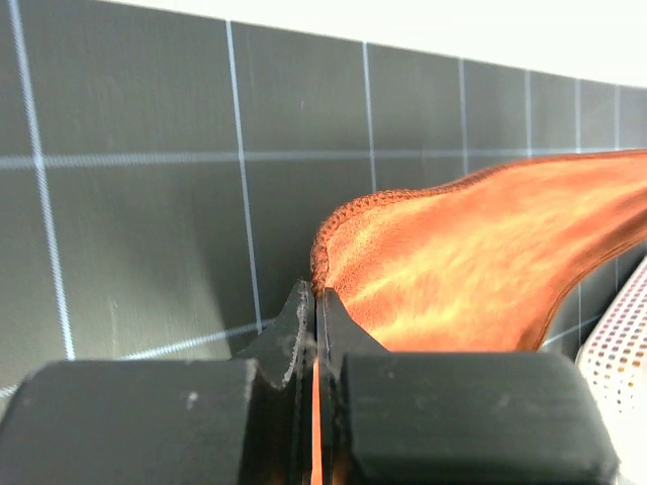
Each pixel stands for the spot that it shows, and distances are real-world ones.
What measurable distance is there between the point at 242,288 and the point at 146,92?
0.126m

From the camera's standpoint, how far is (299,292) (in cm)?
13.5

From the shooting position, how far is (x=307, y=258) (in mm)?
278

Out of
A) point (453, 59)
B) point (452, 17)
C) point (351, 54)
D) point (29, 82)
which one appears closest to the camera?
point (29, 82)

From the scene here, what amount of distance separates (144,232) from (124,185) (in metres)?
0.028

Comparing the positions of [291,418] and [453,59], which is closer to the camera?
[291,418]

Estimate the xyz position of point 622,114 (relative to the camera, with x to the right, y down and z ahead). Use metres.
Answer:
(0.406, -0.177, 0.535)

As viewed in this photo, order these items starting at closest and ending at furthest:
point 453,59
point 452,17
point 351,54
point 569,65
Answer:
point 351,54
point 452,17
point 453,59
point 569,65

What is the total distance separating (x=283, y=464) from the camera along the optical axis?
0.060 metres

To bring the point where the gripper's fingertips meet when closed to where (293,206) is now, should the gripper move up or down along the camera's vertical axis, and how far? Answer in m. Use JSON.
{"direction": "up", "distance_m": 0.044}

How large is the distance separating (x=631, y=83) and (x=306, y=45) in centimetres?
52.4

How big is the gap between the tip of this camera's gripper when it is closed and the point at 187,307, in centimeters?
11.7

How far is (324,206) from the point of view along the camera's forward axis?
0.928ft

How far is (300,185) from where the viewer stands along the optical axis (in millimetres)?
272

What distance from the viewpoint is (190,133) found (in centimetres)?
23.3

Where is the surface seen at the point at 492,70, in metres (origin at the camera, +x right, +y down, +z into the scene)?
(0.163, -0.169, 0.381)

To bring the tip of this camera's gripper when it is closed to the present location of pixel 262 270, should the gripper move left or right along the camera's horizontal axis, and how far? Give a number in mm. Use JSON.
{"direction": "left", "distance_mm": 37}

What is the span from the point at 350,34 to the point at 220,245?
18.2 cm

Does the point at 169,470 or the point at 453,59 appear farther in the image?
the point at 453,59

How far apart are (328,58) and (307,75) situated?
0.023 metres

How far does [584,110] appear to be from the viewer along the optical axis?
479 mm

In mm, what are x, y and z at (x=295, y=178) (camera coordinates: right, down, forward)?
(-20, -45, 270)

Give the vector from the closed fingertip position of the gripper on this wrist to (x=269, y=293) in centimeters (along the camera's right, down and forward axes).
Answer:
(-3.3, 1.4, 11.4)

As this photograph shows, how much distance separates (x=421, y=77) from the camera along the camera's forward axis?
1.080 ft

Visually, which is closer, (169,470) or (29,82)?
(169,470)

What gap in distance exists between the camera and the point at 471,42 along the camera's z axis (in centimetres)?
36.1

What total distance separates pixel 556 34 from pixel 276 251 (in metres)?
0.355
